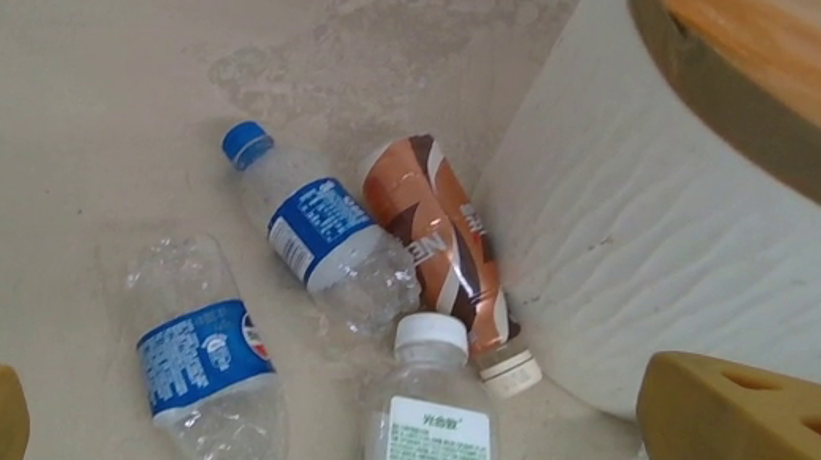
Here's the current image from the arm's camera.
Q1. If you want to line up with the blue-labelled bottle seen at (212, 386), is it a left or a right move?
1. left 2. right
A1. 1.

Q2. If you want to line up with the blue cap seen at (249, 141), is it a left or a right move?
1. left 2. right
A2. 1.

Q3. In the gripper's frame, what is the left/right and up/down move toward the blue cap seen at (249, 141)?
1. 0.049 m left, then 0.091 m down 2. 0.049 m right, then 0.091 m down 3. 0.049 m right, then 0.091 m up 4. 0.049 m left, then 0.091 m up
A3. 1.

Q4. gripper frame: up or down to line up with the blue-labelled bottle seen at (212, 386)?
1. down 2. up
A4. 1.

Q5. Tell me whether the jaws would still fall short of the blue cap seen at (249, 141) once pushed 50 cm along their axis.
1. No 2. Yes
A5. 1.

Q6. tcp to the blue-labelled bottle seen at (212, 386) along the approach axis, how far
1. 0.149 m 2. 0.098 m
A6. 1.

